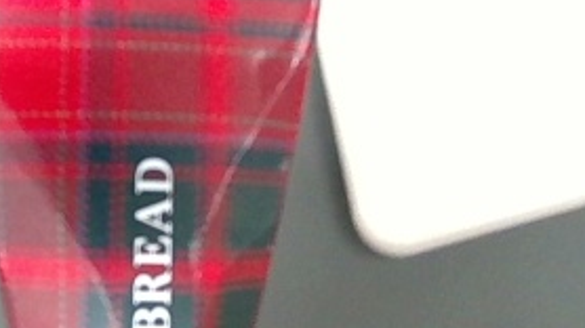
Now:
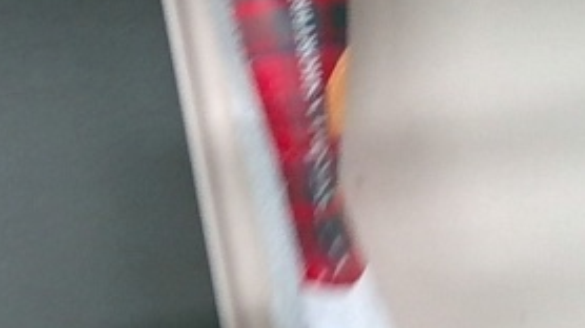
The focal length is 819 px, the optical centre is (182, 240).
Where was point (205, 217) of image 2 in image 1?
[318, 54]
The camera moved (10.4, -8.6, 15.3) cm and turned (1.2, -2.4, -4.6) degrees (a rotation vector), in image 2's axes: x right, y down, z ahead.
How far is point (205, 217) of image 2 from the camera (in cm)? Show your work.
Same point in image 1: (318, 54)
Lens distortion: small
Without the rotation = (318, 54) rotated by (-1.2, 2.4, 4.6) degrees = (367, 83)
Disparity in x = 367 - 205 = 162 px
Pixels from centre = 367 - 182 = 185 px
Depth = (focal length * move right - pixels from centre * move ahead) / disparity = (819 * 10.4 - 185 * 15.3) / 162 = (8517.6 - 2830.5) / 162 = 5687.1 / 162 = 35.1 cm
